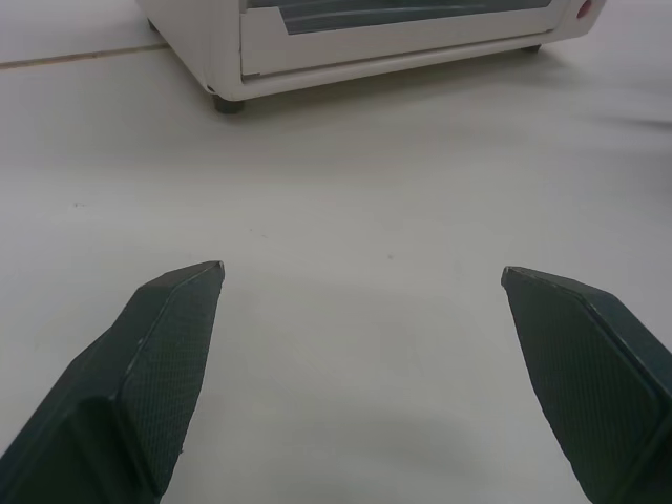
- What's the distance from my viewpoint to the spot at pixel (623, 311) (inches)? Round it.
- About 3 inches.
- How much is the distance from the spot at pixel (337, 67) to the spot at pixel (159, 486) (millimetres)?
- About 201 millimetres.
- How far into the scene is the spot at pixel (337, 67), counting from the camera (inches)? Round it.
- About 8 inches.
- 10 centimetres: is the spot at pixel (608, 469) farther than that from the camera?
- No.
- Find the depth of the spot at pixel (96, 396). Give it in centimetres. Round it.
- About 6 centimetres.
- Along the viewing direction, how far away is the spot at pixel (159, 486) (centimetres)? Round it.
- About 7 centimetres.
